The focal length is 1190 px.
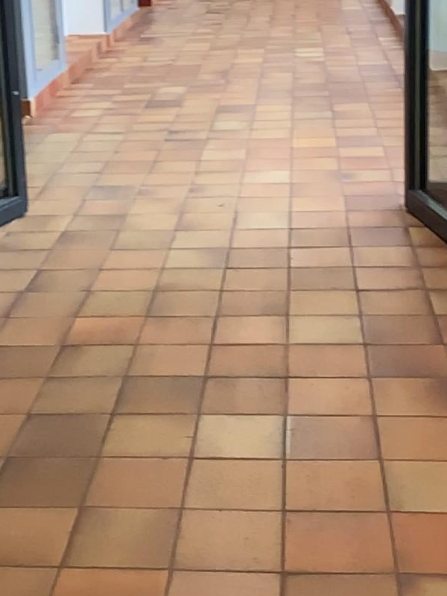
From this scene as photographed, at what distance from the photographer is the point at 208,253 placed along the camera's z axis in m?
4.74

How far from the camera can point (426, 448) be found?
3.22 meters

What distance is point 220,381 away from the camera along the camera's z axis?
3.64 meters

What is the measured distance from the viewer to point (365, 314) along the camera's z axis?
4.10m

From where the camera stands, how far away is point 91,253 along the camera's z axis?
4.80 metres

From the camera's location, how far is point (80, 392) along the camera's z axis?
359 cm

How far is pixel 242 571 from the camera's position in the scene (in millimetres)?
2717
